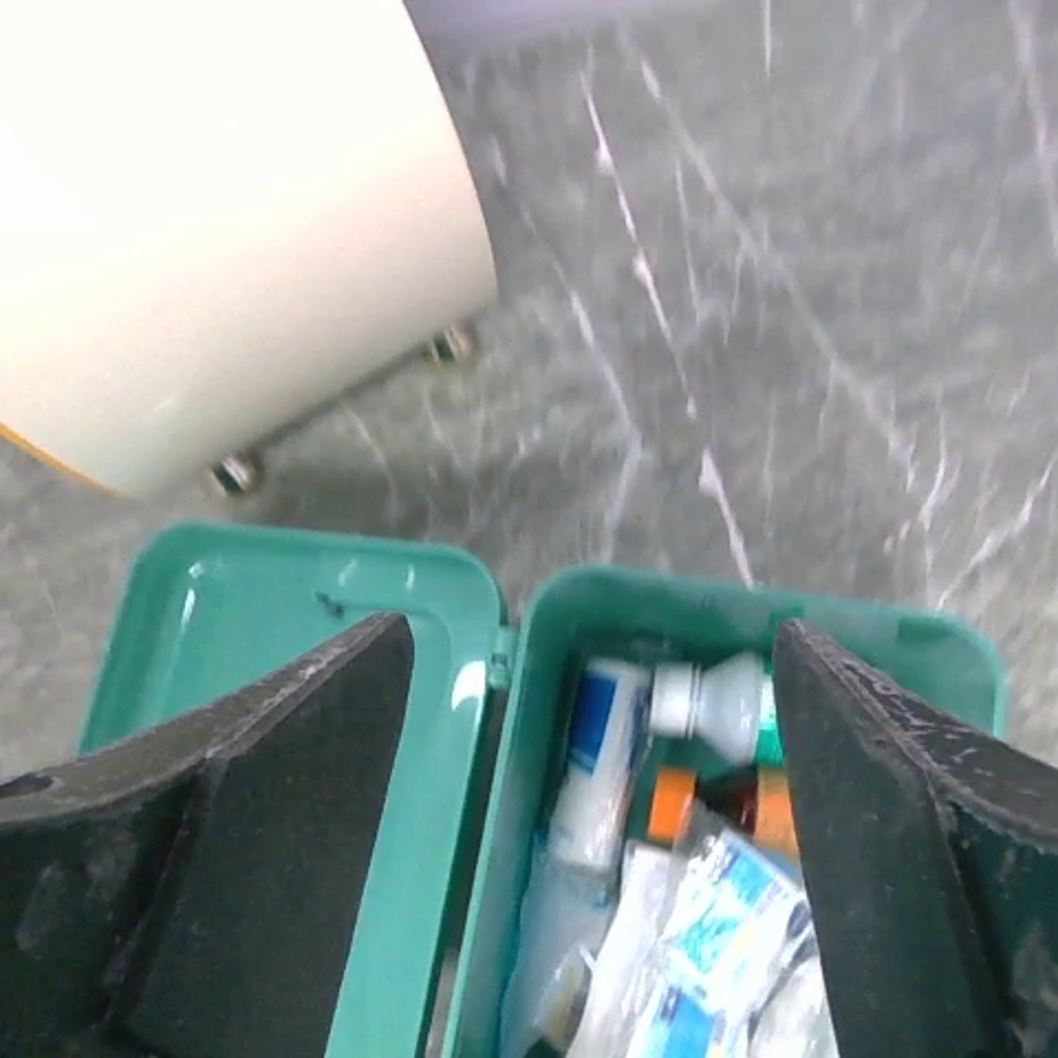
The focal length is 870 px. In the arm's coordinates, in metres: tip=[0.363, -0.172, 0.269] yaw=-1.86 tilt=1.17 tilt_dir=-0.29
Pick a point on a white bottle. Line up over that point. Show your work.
White bottle: at (613, 688)
Where the gripper would land: (636, 738)
Error right in the image ≈ -0.009 m
Error up in the image ≈ 0.019 m
Image right, in the arm's axes = (cos(yaw), sin(yaw)) = (cos(-1.86), sin(-1.86)) = (-0.285, -0.958)
Image up, in the arm's axes = (-sin(yaw), cos(yaw)) = (0.958, -0.285)
Move = error right × image right + error up × image up = -0.009 × (-0.285, -0.958) + 0.019 × (0.958, -0.285) = (0.021, 0.003) m
Target = tip + move = (0.363, -0.172) + (0.021, 0.003) = (0.384, -0.169) m
Length of the move = √(0.021² + 0.003²) = 0.021 m
Lined up to begin with (within 0.02 m)? 0.021 ≥ 0.02, so no
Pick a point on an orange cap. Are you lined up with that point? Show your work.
Orange cap: at (673, 794)
Where the gripper would land: (636, 738)
Error right in the image ≈ 0.015 m
Error up in the image ≈ -0.023 m
Image right, in the arm's axes = (cos(yaw), sin(yaw)) = (cos(-1.86), sin(-1.86)) = (-0.285, -0.958)
Image up, in the arm's axes = (-sin(yaw), cos(yaw)) = (0.958, -0.285)
Move = error right × image right + error up × image up = 0.015 × (-0.285, -0.958) + (-0.023) × (0.958, -0.285) = (-0.026, -0.008) m
Target = tip + move = (0.363, -0.172) + (-0.026, -0.008) = (0.337, -0.180) m
Length of the move = √((-0.026)² + (-0.008)²) = 0.027 m
Lined up (within 0.02 m)? 0.027 ≥ 0.02, so no
